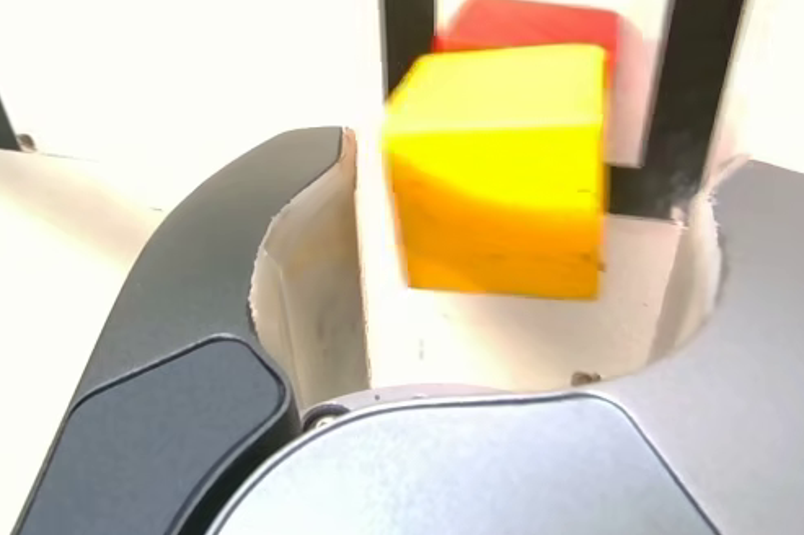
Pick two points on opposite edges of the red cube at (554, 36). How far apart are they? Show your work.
Physical span ≈ 4.5 cm
Opposite edges: (454, 16), (620, 50)
Span in pixels = √((620 - 454)² + (50 - 16)²) = 169 px
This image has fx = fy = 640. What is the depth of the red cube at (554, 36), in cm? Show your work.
Distance from the camera = focal length · physical span / span in pixels = 640 · 4.5 / 169 = 17.0 cm
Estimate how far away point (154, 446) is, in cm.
6.4
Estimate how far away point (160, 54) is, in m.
0.228
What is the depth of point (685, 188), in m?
0.189
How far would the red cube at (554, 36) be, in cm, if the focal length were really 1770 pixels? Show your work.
Distance from the camera = focal length · physical span / span in pixels = 1770 · 4.5 / 169 = 47.1 cm
